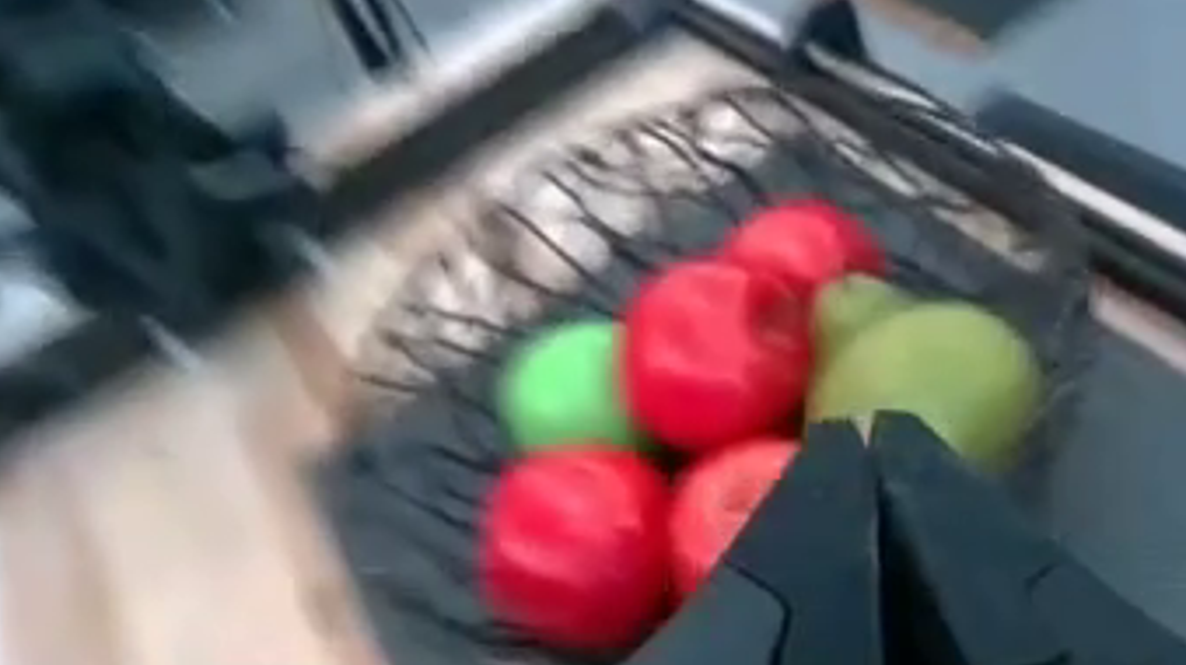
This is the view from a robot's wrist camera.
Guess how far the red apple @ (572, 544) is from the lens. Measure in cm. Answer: approx. 42.9 cm
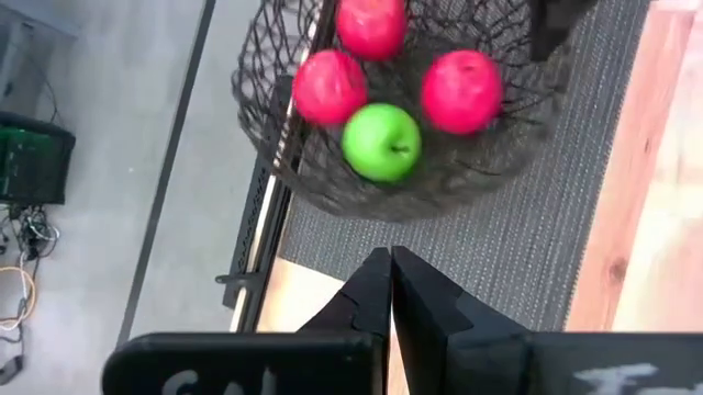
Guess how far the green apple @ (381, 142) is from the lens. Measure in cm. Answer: approx. 38.4 cm
